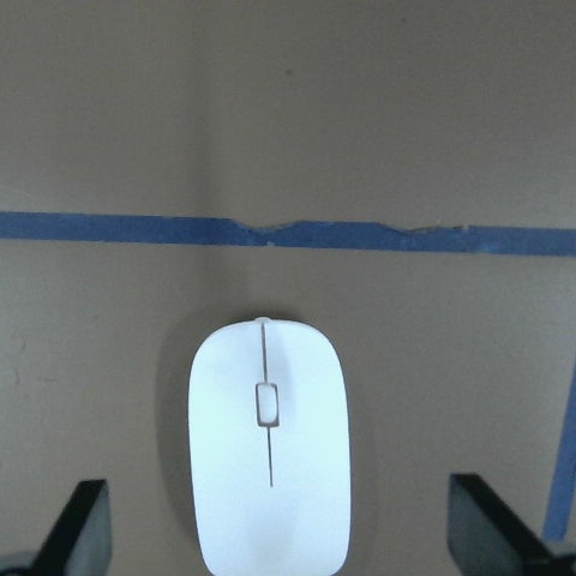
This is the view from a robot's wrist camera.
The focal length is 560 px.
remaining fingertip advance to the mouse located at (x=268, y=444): 0.037m
